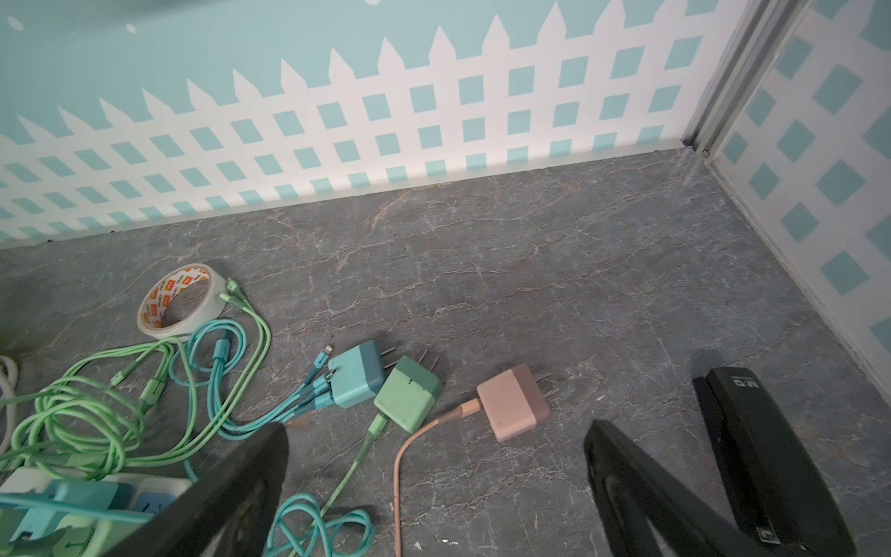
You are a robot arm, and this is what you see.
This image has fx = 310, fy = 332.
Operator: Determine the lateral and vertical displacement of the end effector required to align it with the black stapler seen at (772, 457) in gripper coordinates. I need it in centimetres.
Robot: Move the gripper 20.3 centimetres right and 9.3 centimetres down.
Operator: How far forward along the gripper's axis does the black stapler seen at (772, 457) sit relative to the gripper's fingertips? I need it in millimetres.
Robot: 61 millimetres from the fingertips.
